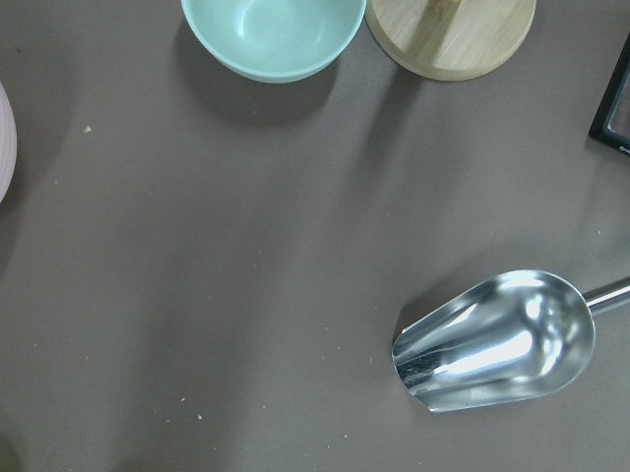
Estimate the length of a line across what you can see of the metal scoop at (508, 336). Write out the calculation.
Actual span ~ 15.4 cm
Endpoints: (393, 356), (593, 322)
Span in the image = sqrt((593 - 393)**2 + (356 - 322)**2) = 203 px
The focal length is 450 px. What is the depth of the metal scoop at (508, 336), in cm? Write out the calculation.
Distance = focal length * actual span / span in the image = 450 * 15.4 / 203 = 34.1 cm
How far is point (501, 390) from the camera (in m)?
0.358
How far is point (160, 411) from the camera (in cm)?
35.9
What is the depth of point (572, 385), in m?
0.380
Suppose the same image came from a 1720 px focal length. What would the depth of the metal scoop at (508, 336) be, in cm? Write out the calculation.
Distance = focal length * actual span / span in the image = 1720 * 15.4 / 203 = 130.5 cm
